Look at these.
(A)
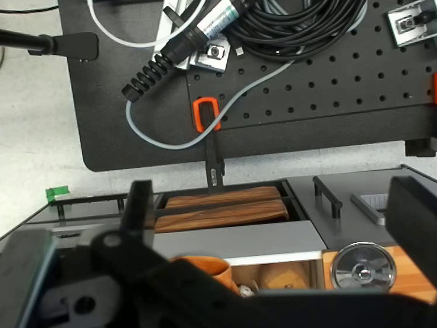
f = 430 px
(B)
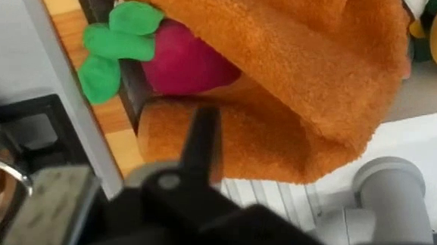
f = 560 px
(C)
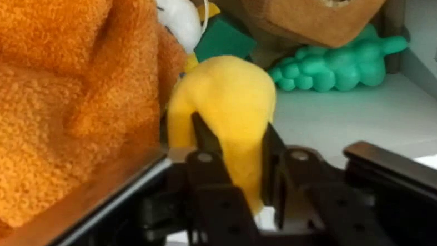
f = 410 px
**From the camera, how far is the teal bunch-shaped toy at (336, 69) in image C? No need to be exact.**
About 244mm from the camera.

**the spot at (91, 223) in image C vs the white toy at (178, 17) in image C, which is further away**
I'd go with the white toy at (178, 17) in image C.

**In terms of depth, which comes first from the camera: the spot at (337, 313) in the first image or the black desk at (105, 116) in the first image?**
The closer one is the spot at (337, 313) in the first image.

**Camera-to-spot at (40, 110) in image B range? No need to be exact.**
I'd say 378mm.

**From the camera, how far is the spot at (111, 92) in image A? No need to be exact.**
517mm or so.

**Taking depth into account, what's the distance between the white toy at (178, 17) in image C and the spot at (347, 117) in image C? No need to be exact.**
My estimate is 107mm.

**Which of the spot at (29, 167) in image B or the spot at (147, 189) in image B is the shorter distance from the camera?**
The spot at (147, 189) in image B is closest.

